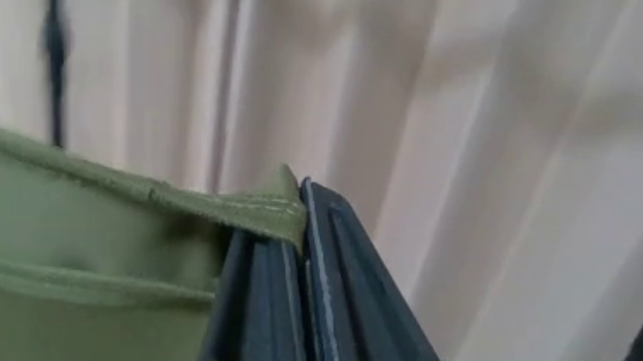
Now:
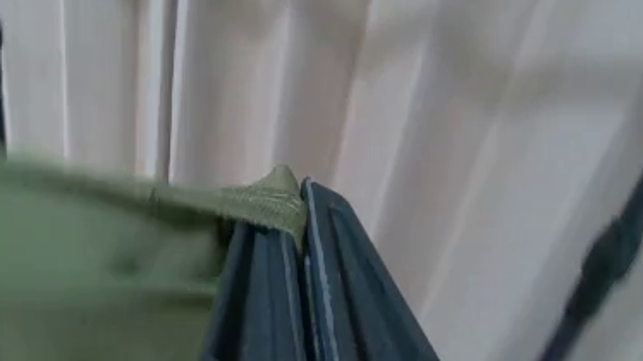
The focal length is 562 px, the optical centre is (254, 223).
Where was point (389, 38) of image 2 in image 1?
[452, 59]
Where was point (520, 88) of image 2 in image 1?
[589, 117]
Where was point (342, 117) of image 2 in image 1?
[398, 137]
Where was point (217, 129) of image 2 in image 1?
[269, 143]
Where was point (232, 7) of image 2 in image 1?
[293, 22]
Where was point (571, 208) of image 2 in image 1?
[637, 245]
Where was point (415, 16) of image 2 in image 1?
[481, 38]
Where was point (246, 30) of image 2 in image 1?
[305, 45]
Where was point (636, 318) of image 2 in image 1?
out of view
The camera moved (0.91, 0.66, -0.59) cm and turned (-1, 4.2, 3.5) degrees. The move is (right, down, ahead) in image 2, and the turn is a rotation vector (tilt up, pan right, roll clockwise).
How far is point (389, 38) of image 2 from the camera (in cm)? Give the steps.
Match in image 1: (452, 59)
Lens distortion: small
With the camera's turn undone = (452, 59) rotated by (1, -4.2, -3.5) degrees = (397, 42)
Disparity in x = 397 − 389 = 8 px, too small to triangulate
Depth by eye ≈ 64.2 cm
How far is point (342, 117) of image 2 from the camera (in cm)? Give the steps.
Match in image 1: (398, 137)
Lens distortion: small
With the camera's turn undone = (398, 137) rotated by (1, -4.2, -3.5) degrees = (350, 121)
Disparity in x = 350 − 342 = 8 px, too small to triangulate
Depth by eye ≈ 71.5 cm
